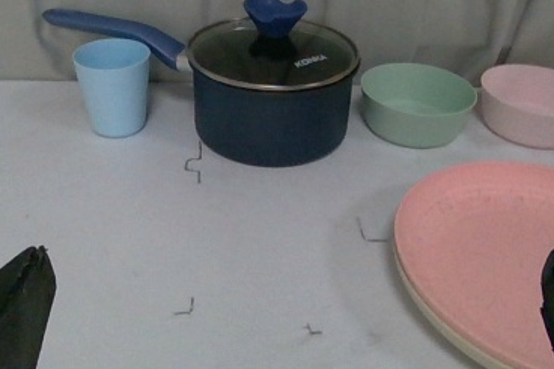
The approach-axis offset between the TCP and the pink plate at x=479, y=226 is 304mm.
The lateral offset of the pink plate from the gripper fingertips is 195mm right.
